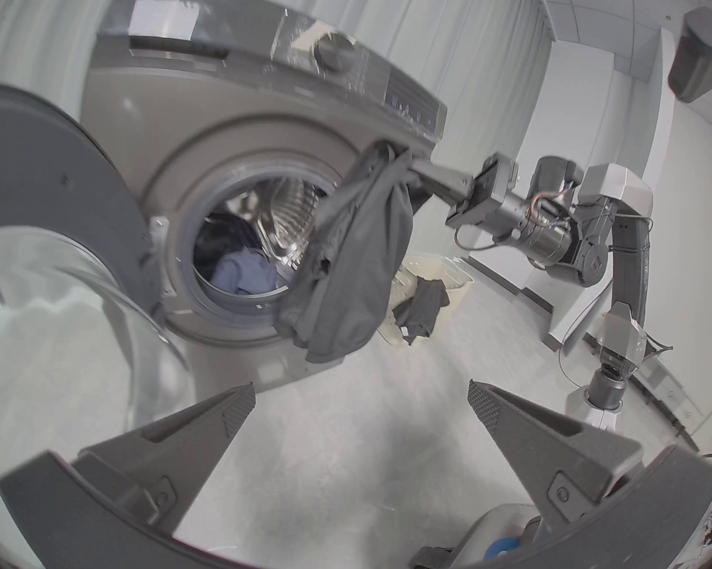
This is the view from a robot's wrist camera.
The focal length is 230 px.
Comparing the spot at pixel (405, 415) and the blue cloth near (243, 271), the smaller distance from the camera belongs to the blue cloth near (243, 271).
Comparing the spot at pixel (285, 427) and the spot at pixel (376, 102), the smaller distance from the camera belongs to the spot at pixel (376, 102).
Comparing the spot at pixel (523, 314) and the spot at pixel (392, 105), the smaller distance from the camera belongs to the spot at pixel (392, 105).
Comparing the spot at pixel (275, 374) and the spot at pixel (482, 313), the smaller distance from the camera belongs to the spot at pixel (275, 374).
